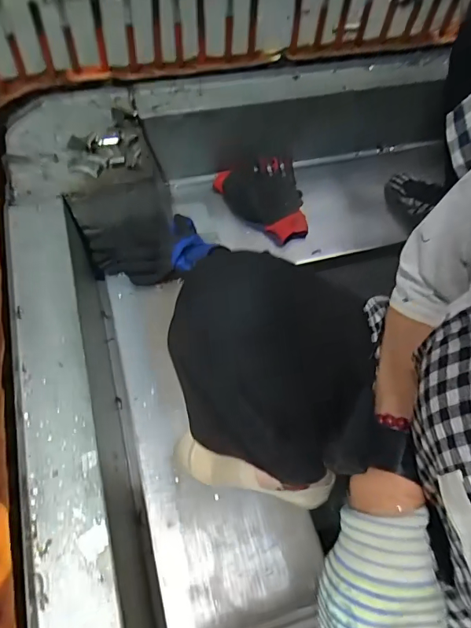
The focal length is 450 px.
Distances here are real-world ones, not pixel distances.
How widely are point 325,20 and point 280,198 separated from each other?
0.434 meters

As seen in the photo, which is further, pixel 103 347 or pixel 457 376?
pixel 103 347

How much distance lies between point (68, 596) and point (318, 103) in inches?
40.73

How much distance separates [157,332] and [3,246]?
0.325m

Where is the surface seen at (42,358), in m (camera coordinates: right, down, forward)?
(-0.275, 0.064, 0.634)

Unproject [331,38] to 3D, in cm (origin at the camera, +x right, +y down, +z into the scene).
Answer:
(23.1, -66.3, 107.9)

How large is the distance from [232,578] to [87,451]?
30.1 cm

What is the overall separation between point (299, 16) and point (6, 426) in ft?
3.562

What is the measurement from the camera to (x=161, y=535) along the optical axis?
687 mm

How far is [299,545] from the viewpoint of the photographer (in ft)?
2.249

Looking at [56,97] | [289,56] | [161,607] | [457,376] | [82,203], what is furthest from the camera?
[289,56]

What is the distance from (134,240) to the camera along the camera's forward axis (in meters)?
0.887

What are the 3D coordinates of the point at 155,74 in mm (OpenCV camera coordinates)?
(-172, -513, 958)

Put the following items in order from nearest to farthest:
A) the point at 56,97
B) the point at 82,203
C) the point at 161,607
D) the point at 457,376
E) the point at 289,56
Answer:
1. the point at 457,376
2. the point at 161,607
3. the point at 82,203
4. the point at 56,97
5. the point at 289,56

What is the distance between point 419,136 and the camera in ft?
3.894

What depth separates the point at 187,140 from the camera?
0.980m

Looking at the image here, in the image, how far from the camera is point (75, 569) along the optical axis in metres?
0.506

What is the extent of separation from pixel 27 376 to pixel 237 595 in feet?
1.447

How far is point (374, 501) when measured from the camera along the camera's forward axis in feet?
1.150

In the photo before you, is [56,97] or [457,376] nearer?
[457,376]

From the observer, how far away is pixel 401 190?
42.01 inches

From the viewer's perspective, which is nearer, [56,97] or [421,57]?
[56,97]

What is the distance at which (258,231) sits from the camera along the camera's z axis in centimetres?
99.7
